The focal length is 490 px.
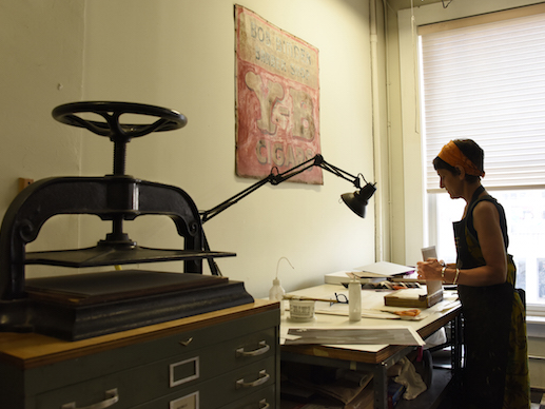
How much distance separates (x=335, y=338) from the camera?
1.55 m

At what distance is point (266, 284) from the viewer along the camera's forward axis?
246 cm

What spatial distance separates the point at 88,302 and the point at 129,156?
3.36ft

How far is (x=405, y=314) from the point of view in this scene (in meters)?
1.93

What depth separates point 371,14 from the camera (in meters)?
3.90

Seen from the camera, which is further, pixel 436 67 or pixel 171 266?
pixel 436 67

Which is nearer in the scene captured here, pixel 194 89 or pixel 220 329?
pixel 220 329

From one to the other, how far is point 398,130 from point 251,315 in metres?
3.27

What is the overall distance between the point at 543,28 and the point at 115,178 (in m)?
3.76

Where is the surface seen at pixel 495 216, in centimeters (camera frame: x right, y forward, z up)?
(89, 195, -5)

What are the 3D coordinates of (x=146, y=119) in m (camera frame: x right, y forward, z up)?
(-0.48, 1.84, 0.32)

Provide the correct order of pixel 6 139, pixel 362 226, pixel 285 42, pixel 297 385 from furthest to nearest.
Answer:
pixel 362 226, pixel 285 42, pixel 297 385, pixel 6 139

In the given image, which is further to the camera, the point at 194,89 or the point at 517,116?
the point at 517,116

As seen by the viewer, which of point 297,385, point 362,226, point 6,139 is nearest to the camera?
point 6,139

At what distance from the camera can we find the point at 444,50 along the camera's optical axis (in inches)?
155

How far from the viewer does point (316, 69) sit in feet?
9.93

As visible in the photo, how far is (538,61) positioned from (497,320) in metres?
2.46

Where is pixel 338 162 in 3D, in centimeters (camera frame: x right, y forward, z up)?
(44, 326, 28)

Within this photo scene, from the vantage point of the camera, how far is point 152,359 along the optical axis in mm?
870

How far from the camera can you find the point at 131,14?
180 centimetres

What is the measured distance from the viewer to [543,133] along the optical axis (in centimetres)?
359

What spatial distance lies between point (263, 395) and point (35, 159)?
2.97ft

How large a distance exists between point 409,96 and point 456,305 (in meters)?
2.24
